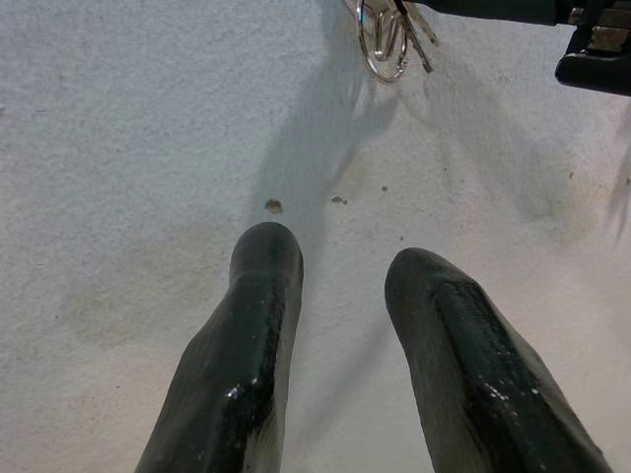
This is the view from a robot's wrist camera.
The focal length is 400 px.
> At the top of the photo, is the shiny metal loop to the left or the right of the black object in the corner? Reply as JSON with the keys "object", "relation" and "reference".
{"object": "shiny metal loop", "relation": "left of", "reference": "black object in the corner"}
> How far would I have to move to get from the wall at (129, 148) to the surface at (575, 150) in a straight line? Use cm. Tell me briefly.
Roughly 27.7 cm.
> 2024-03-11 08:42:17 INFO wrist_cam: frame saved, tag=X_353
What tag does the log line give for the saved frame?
The tag is X_353.
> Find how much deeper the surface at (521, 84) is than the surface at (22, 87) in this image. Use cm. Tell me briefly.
Roughly 9.2 cm.
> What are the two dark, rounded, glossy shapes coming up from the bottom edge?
They are the fingers of the gripper.
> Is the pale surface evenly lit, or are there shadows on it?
There are soft shadows on the pale surface, so it isn't evenly lit.
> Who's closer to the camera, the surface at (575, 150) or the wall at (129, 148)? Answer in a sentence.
The nearer one is the wall at (129, 148).
